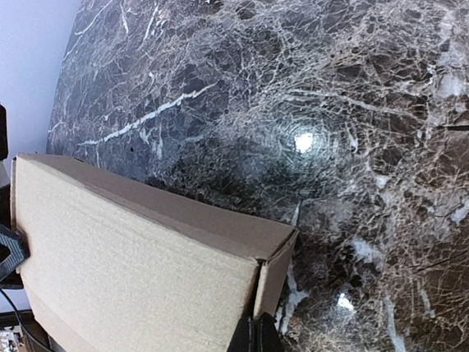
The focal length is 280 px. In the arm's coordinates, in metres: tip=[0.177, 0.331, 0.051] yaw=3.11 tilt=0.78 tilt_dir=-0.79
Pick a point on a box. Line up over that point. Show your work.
Box: at (141, 275)
Where the gripper would land: (309, 295)
Gap right in the picture ≈ -0.043 m
Gap up in the picture ≈ 0.017 m
Picture right, in the arm's axes = (cos(yaw), sin(yaw)) = (cos(3.11), sin(3.11)) = (-1.000, 0.032)
Picture up, in the arm's axes = (-sin(yaw), cos(yaw)) = (-0.032, -1.000)
Move = gap right * picture right + gap up * picture up = -0.043 * (-1.000, 0.032) + 0.017 * (-0.032, -1.000) = (0.042, -0.018) m
Goal = tip + move = (0.177, 0.331) + (0.042, -0.018) = (0.219, 0.313) m
Distance to move = sqrt(0.042^2 + (-0.018)^2) = 0.046 m
Already lined up (within 0.02 m)? 0.046 >= 0.02, so no
